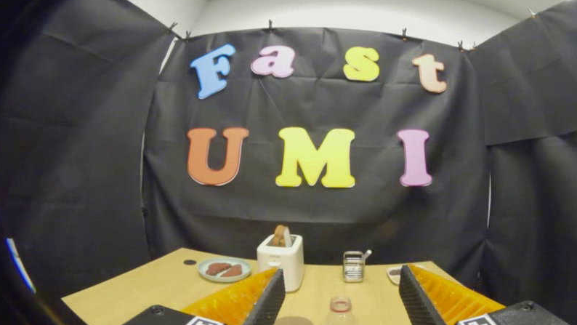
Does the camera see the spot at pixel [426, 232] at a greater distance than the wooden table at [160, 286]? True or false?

True.

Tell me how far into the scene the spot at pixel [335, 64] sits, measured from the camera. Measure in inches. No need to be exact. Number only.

46

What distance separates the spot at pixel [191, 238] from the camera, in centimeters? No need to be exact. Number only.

107

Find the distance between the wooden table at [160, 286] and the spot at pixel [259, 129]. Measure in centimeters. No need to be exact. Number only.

88

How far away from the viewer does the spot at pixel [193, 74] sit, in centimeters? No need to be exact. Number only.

130

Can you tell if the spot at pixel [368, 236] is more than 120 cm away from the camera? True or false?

False.

